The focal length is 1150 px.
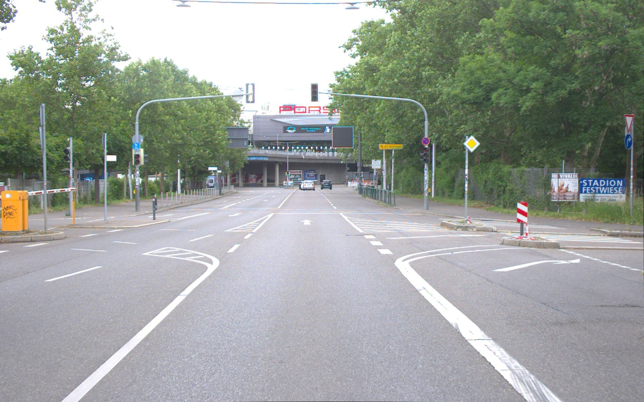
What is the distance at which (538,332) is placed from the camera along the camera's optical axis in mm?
11589

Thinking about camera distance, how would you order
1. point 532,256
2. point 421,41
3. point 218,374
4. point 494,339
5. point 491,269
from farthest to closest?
point 421,41, point 532,256, point 491,269, point 494,339, point 218,374

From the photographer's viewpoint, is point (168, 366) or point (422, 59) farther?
point (422, 59)

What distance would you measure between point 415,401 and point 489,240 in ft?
70.0

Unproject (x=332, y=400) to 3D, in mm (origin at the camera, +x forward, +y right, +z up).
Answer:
(8030, 90, -1414)

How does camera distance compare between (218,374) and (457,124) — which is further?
(457,124)

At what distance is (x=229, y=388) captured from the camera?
8479mm

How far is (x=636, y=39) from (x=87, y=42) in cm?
3069

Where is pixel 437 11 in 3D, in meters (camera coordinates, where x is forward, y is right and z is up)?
(65.32, 6.70, 10.47)

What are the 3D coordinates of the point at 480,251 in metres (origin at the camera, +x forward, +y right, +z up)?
(24.86, 3.46, -1.17)

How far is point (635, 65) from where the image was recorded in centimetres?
4735

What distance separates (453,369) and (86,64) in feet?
187

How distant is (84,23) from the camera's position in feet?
203

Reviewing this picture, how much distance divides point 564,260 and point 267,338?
13018mm

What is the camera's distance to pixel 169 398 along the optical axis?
8037 millimetres

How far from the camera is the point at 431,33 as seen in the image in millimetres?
64610

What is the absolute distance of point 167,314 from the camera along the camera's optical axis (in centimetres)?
1287

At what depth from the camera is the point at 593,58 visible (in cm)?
4641

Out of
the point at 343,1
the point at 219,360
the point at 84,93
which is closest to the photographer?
the point at 219,360

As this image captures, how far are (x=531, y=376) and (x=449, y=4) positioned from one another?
57.9 metres

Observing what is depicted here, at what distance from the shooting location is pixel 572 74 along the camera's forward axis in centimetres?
4874

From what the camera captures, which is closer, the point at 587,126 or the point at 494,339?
the point at 494,339

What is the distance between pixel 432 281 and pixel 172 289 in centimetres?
397
